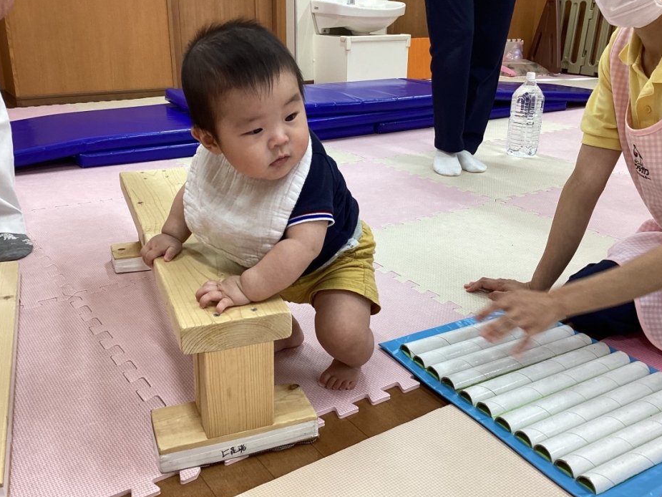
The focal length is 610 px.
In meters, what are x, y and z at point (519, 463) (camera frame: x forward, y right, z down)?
(0.94, 0.29, 0.33)

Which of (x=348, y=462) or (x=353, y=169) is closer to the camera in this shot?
(x=348, y=462)

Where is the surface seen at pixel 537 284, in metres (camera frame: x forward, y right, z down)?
(1.32, 0.45, 0.08)

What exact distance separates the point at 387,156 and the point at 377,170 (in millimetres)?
262

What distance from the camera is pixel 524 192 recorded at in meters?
2.29

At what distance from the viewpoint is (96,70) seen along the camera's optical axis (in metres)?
3.95

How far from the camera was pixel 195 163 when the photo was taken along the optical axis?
1.11 metres

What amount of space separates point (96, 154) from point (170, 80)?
75.2 inches

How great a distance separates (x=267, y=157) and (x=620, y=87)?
717 mm

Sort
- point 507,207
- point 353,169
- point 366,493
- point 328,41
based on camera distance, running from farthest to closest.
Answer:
1. point 328,41
2. point 353,169
3. point 507,207
4. point 366,493

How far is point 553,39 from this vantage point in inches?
220

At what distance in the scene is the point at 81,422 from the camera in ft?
3.34

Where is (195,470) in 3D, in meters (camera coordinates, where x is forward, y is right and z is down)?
(0.92, -0.21, 0.34)

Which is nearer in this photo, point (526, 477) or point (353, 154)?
point (526, 477)

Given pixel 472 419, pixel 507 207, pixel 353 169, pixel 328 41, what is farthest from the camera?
pixel 328 41

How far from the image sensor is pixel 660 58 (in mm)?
1028

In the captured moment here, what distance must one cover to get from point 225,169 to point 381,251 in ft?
2.48

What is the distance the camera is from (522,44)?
18.9ft

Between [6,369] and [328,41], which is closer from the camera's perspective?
[6,369]

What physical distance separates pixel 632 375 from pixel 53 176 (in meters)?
2.15

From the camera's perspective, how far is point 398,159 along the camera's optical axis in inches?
107

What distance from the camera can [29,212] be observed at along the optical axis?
2004 millimetres

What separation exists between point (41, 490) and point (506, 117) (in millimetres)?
3287
